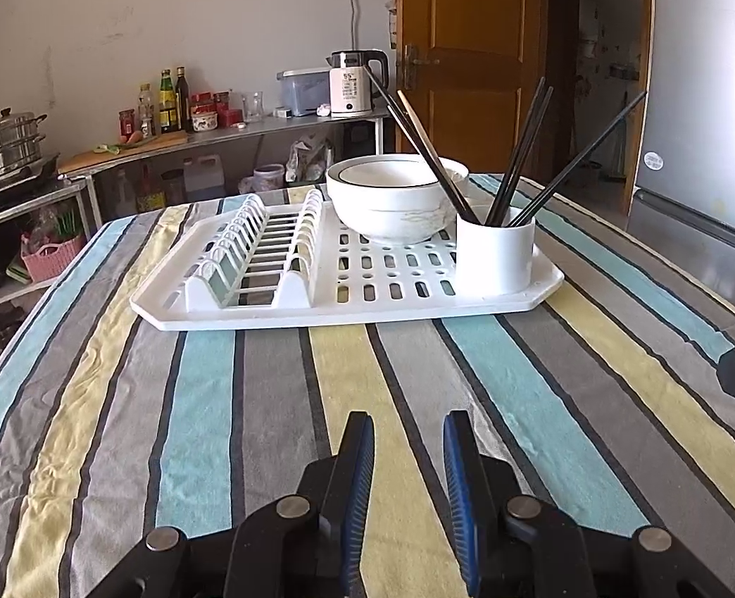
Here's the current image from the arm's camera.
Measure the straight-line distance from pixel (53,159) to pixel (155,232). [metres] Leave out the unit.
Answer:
1.2
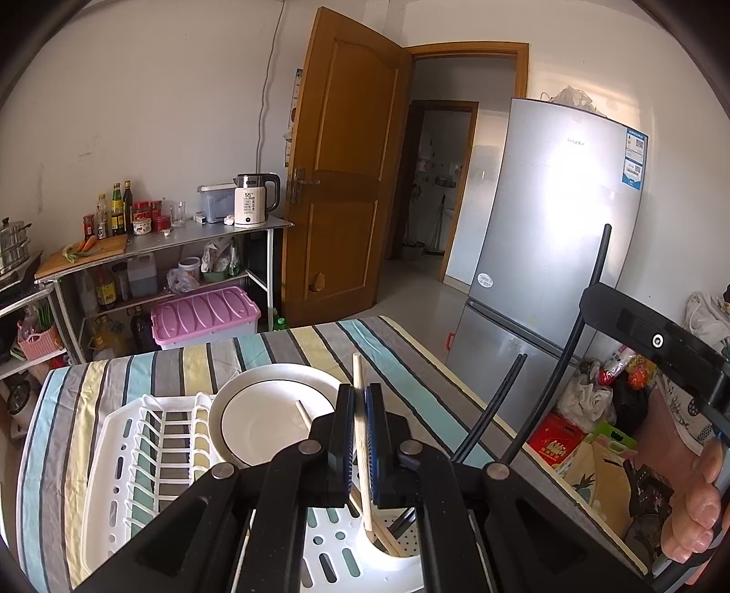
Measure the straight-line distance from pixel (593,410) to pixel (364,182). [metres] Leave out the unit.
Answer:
1.7
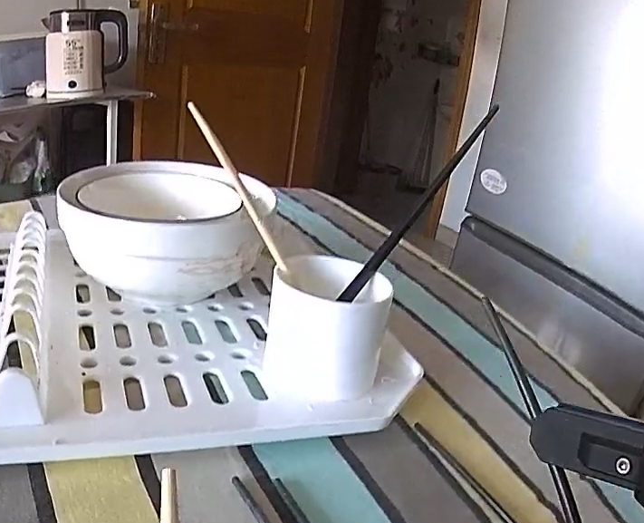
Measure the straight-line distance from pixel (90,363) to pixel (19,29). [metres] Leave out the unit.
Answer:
1.6
